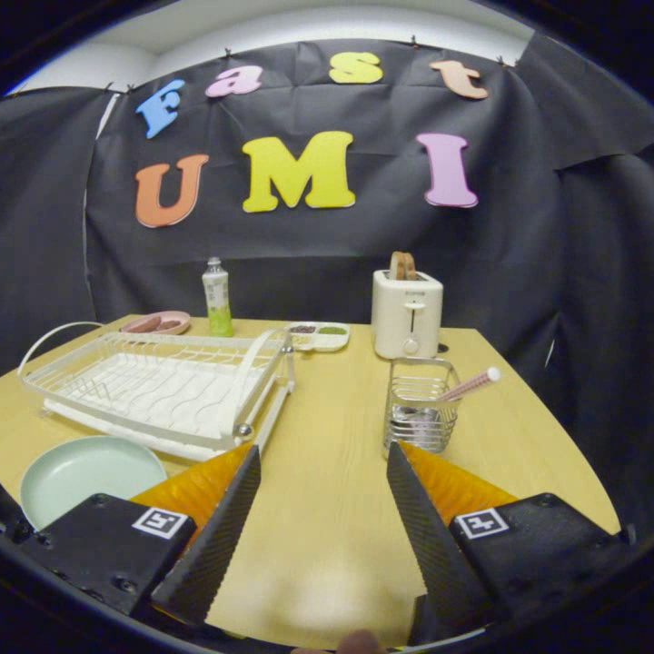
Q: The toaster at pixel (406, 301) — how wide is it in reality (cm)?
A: 12.7
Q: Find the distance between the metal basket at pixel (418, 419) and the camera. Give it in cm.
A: 27.1
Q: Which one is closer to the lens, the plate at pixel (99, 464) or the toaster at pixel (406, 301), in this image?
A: plate
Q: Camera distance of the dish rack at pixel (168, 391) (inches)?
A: 15.0
